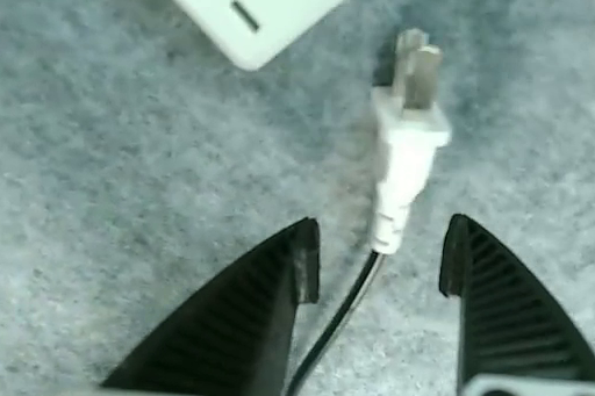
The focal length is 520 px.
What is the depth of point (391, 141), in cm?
11.4
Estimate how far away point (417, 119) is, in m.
0.114
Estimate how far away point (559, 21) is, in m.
0.114
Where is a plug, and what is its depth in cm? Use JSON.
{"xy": [413, 124], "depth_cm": 11.3}
